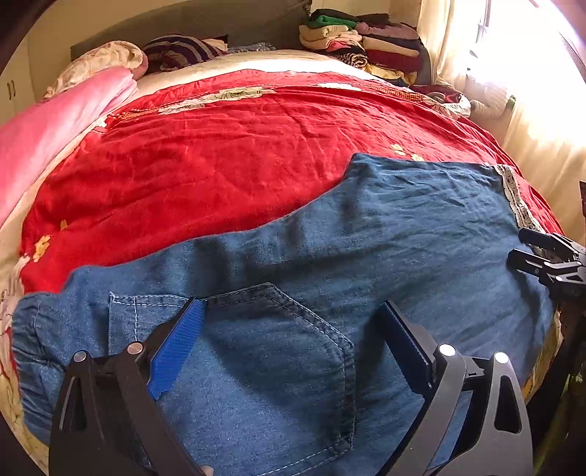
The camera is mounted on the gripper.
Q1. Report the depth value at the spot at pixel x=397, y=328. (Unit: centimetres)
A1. Its depth is about 8.6 cm.

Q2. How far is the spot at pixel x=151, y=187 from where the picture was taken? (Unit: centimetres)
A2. Approximately 16.3 cm.

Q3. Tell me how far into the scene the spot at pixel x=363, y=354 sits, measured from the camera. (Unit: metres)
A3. Around 0.092 m.

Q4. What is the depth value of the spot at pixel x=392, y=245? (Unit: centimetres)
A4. Looks like 12.0 cm.

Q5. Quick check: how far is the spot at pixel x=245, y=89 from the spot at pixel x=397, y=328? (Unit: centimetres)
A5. Close to 44.1 cm.

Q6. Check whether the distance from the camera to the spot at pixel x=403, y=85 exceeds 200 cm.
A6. nope

